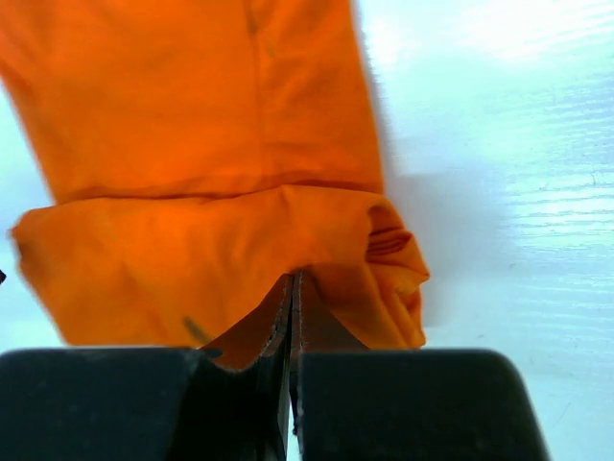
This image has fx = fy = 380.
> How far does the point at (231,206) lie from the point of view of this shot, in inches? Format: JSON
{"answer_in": 6.5}
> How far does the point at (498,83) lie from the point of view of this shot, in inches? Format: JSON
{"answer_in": 5.4}
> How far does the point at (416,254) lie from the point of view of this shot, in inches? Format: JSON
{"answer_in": 6.1}
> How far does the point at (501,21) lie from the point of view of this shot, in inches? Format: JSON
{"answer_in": 5.1}
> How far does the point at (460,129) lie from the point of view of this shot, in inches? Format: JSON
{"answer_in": 5.8}
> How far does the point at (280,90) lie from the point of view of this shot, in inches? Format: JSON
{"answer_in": 6.0}
